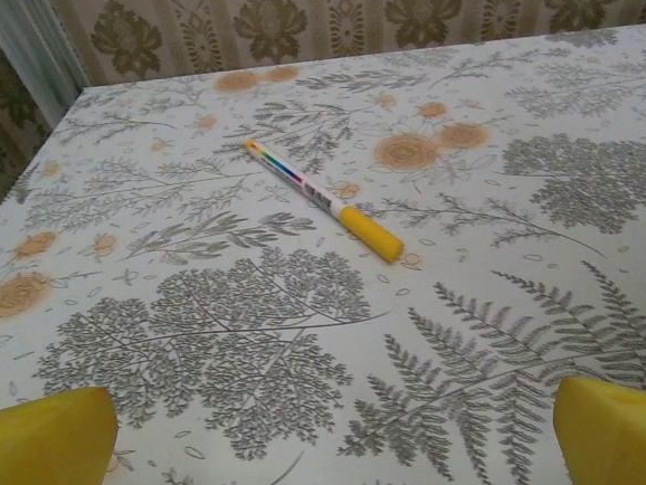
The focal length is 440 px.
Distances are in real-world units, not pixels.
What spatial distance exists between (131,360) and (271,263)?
0.266 ft

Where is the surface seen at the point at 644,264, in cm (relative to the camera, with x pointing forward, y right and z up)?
(20.5, 15.3, -1.0)

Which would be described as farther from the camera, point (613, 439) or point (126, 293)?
point (126, 293)

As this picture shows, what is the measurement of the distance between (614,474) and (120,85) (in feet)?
1.477

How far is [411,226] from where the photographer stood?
239mm

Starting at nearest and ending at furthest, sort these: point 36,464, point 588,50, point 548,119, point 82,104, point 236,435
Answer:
point 36,464 < point 236,435 < point 548,119 < point 588,50 < point 82,104

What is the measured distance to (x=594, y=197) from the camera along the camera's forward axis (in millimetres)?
240

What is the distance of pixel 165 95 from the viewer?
0.381m

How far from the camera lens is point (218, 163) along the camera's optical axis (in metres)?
0.299

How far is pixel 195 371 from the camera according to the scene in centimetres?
19.0

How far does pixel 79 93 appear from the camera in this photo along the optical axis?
1.454ft

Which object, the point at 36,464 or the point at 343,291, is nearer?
the point at 36,464

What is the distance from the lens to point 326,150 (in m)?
0.297

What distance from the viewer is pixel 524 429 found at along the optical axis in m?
0.160

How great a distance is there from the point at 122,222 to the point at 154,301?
0.238 feet

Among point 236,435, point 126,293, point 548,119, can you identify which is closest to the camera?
point 236,435

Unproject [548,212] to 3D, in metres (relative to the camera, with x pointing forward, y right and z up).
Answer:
(0.235, 0.122, 0.016)

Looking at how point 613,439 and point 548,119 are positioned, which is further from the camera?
point 548,119

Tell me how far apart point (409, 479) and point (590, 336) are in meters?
0.099

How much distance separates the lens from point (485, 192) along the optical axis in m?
0.251

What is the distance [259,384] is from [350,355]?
4.0 centimetres

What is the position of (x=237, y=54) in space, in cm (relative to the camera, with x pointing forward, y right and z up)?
(43.1, -8.5, 18.7)

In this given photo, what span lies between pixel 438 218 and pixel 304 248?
2.99 inches
